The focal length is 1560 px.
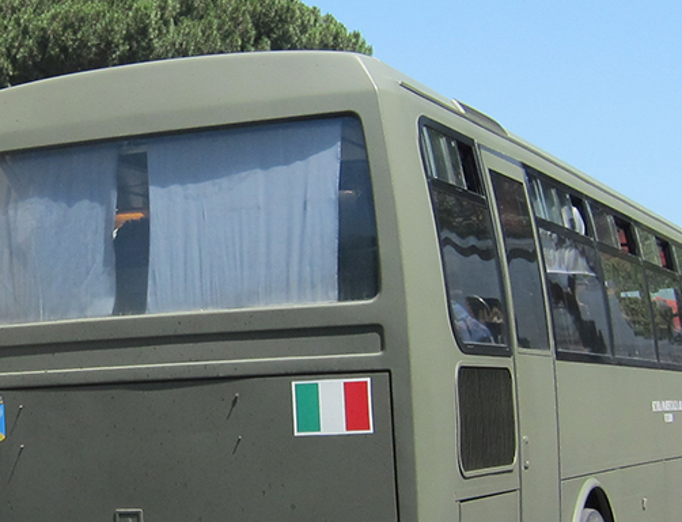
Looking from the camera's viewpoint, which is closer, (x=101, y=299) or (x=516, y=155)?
(x=101, y=299)

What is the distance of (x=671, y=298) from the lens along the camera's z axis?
11.5 metres

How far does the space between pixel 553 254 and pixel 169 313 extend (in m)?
2.62

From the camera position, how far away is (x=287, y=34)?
36511 mm

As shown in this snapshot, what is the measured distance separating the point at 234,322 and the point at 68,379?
2.53 ft

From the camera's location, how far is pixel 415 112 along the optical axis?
21.3 feet

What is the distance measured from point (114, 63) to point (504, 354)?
88.9 feet

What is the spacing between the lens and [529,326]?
740 centimetres

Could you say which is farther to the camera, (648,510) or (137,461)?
(648,510)

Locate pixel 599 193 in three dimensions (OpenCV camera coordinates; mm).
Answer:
(1584, -409, 9704)

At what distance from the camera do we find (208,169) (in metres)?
6.45

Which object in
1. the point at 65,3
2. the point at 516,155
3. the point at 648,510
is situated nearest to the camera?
the point at 516,155

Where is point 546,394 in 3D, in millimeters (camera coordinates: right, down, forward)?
(987, 644, 7525)

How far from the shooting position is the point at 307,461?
19.8ft

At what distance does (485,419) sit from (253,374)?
1.08 meters

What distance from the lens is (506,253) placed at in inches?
285

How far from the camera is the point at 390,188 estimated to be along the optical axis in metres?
6.12

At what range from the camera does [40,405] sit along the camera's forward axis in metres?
6.43

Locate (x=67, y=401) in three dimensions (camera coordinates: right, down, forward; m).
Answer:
(-1.13, 0.58, 6.39)

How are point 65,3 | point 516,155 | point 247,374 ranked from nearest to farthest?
point 247,374 → point 516,155 → point 65,3

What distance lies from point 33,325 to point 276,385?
3.76 feet

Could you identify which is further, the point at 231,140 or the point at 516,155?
the point at 516,155

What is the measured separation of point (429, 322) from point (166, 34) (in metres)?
28.5
